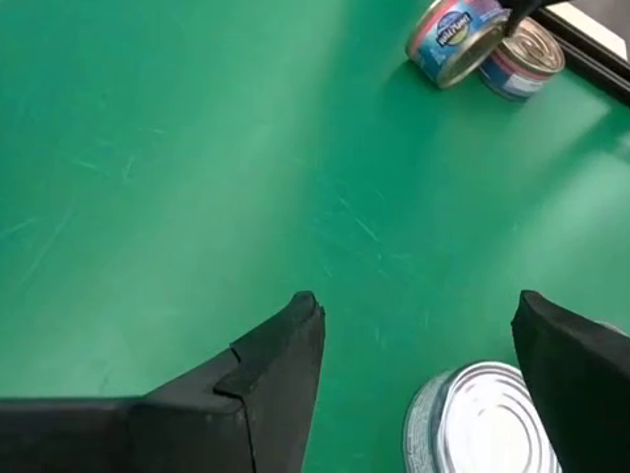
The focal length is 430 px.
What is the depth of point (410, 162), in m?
0.337
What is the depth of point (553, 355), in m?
0.084
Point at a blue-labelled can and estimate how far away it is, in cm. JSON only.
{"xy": [524, 61], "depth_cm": 39.9}
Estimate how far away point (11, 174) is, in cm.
21.6
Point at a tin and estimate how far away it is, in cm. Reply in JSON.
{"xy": [457, 33], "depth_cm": 35.0}
